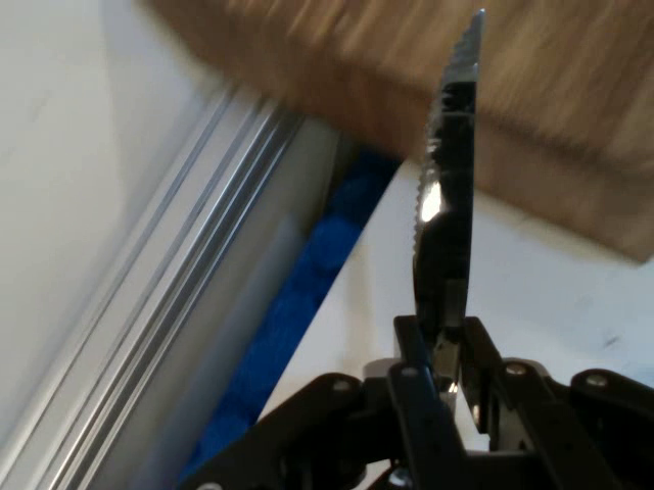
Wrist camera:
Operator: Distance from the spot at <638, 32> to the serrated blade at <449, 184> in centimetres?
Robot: 23.2 centimetres.
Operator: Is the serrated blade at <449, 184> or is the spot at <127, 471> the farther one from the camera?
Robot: The spot at <127, 471>.
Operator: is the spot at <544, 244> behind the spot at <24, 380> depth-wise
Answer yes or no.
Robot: No.
